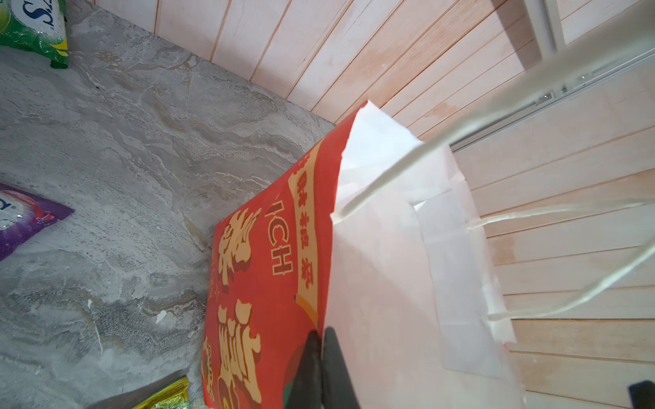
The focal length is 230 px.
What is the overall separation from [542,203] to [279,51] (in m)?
0.651

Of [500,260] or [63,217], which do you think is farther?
[500,260]

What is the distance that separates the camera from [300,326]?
9.5 centimetres

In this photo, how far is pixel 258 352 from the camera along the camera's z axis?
124mm

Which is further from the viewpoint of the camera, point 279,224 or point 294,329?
point 279,224

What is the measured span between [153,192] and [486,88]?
68.0cm

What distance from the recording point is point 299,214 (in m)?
0.106

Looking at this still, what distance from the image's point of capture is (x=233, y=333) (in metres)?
0.158

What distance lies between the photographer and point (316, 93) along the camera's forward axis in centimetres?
47.9

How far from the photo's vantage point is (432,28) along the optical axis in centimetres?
39.1

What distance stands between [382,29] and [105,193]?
45.1 cm

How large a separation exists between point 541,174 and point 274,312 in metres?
0.699

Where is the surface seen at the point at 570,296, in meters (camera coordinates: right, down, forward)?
(0.526, 0.168, 0.482)

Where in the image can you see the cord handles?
(383, 177)

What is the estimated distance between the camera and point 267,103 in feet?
1.457

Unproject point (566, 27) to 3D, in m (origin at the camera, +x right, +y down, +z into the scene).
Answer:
(0.433, -0.304, 0.406)

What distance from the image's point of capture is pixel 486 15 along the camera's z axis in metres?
0.382

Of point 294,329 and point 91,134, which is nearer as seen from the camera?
point 294,329
